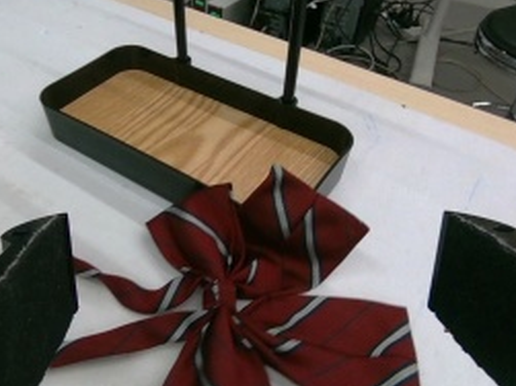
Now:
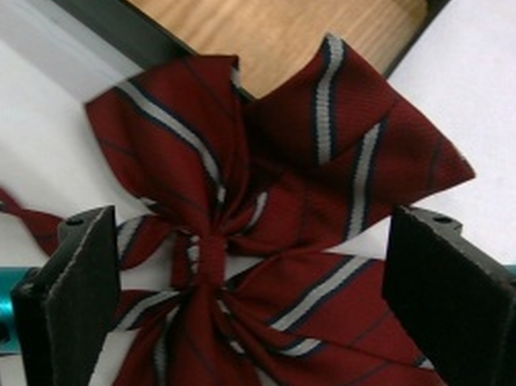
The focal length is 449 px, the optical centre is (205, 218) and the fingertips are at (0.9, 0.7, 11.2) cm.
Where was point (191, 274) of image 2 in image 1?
[215, 301]
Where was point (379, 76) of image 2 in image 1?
[304, 183]
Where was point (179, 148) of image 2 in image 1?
[202, 237]
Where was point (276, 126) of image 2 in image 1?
[256, 217]
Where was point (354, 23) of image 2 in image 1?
[300, 172]
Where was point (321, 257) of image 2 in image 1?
[297, 298]
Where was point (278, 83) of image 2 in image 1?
[251, 192]
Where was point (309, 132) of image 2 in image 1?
[274, 218]
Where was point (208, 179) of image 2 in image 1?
[221, 254]
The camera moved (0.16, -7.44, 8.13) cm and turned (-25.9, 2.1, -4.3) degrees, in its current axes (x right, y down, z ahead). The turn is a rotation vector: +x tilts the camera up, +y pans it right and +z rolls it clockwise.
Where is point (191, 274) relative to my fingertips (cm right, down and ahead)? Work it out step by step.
Same point in image 1: (215, 301)
Lens distortion: small
Corrected for the turn = (215, 301) rotated by (25.9, -2.1, 4.3) degrees = (200, 94)
Disparity in y = 94 - 274 = -180 px
Pixels from centre = 94 - 218 = -124 px
Depth = (focal length × move down - pixels from centre × move ahead) / disparity = (449 × (-7.44) - (-124) × 8.13) / (-180) = (-3340.56 - (-1008.12)) / (-180) = -2332.44 / (-180) = 13.0 cm
Right of the camera = (x - centre x) × depth / focal length = (191 - 205) × 13.0 / 449 = -0.4 cm
Down from the camera = (y - centre y) × depth / focal length = (274 - 218) × 13.0 / 449 = 1.6 cm
Offset = (right, down, depth) - fingertips = (-0.4, 1.6, 13.0) - (0.9, 0.7, 11.2) = (-1.3, 0.9, 1.8) cm
Would closing now pinch that exact spot? maybe
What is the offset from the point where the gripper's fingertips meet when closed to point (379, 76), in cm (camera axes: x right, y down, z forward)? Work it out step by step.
Same point in image 1: (304, 183)
Lens distortion: small
Corrected for the turn = (304, 183) rotated by (25.9, -2.1, 4.3) degrees = (311, -35)
Disparity in y = -35 - 76 = -111 px
Pixels from centre = -35 - 218 = -253 px
Depth = (focal length × move down - pixels from centre × move ahead) / disparity = (449 × (-7.44) - (-253) × 8.13) / (-111) = (-3340.56 - (-2056.89)) / (-111) = -1283.67 / (-111) = 11.6 cm
Right of the camera = (x - centre x) × depth / focal length = (379 - 205) × 11.6 / 449 = 4.5 cm
Down from the camera = (y - centre y) × depth / focal length = (76 - 218) × 11.6 / 449 = -3.7 cm
Offset = (right, down, depth) - fingertips = (4.5, -3.7, 11.6) - (0.9, 0.7, 11.2) = (3.6, -4.4, 0.4) cm
Would closing now pinch that exact spot? no
